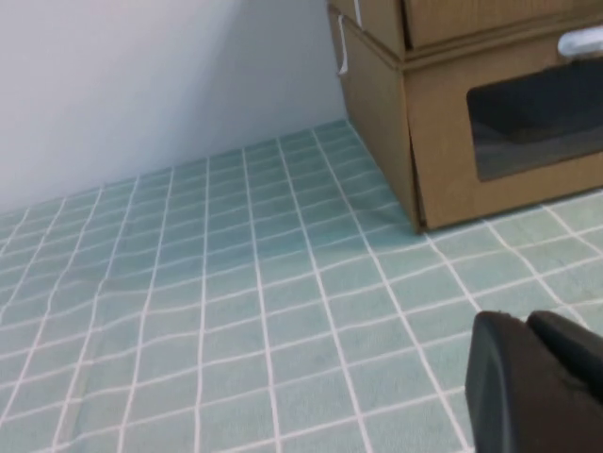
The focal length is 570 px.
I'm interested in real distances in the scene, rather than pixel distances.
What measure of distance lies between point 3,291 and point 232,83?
1.238 ft

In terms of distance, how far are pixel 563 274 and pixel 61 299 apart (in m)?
0.452

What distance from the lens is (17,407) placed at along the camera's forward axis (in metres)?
0.440

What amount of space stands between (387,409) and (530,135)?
0.258 meters

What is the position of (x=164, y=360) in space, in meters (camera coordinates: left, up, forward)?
(0.106, -0.097, 0.439)

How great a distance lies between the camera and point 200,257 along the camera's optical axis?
22.29 inches

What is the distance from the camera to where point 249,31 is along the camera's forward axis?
0.739 meters

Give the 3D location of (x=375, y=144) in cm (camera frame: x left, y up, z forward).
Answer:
(-7.7, 9.4, 61.8)

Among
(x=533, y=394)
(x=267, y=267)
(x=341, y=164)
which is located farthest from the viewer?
(x=341, y=164)

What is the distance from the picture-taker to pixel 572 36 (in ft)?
1.376

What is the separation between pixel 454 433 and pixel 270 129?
570 millimetres

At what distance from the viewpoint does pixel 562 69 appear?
0.446 metres

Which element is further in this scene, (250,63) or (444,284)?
(250,63)

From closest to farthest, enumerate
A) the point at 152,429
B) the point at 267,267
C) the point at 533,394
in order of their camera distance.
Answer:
the point at 533,394, the point at 152,429, the point at 267,267

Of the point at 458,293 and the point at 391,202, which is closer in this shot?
the point at 458,293

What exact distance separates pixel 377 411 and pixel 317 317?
0.351ft

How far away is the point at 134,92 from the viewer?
76.4cm

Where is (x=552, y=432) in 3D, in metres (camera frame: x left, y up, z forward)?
(-0.032, -0.026, 0.075)

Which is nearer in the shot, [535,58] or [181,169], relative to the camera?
[535,58]

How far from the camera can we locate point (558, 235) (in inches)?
17.38

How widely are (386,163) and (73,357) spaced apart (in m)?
0.337

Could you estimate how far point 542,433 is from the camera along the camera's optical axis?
7.5cm

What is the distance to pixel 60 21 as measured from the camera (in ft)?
2.342
